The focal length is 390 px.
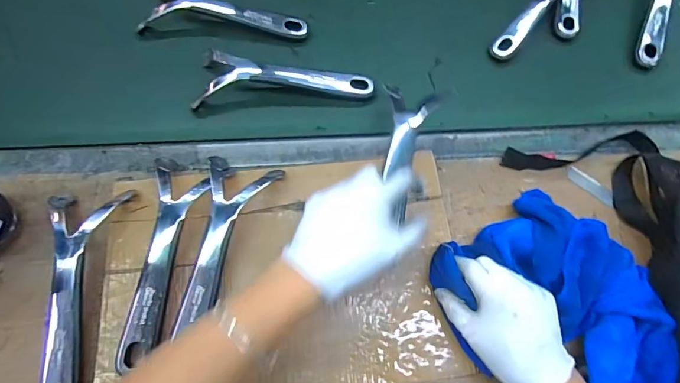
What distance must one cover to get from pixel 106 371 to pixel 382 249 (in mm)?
295

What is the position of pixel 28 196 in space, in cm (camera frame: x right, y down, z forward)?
(-34.4, 0.5, 45.0)

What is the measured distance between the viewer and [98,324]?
40.4 cm

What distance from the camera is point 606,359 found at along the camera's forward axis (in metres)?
0.355

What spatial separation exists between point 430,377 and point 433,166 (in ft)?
0.738

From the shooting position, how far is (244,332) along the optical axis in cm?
29.3

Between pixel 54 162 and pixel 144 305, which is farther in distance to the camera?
pixel 54 162

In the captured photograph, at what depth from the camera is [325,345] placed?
39.5 centimetres

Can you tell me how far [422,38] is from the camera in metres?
0.525

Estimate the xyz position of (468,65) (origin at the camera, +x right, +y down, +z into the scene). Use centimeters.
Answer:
(17.1, -16.8, 50.8)

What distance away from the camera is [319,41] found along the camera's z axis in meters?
0.530

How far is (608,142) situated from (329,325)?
403 mm

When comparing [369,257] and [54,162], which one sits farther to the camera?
[54,162]

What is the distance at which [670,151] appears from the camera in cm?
46.6

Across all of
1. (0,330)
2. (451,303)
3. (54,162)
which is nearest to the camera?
(451,303)

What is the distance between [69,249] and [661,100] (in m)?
0.716

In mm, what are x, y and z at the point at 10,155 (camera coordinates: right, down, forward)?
(-377, -42, 467)

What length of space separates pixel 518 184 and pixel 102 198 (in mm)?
480

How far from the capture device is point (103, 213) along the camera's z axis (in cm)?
41.9

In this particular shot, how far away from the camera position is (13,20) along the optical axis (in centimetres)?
54.7

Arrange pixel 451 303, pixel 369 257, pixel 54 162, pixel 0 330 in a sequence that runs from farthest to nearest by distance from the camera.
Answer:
pixel 54 162 > pixel 0 330 > pixel 451 303 > pixel 369 257

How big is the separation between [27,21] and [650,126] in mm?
838

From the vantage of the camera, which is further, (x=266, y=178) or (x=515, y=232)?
(x=266, y=178)
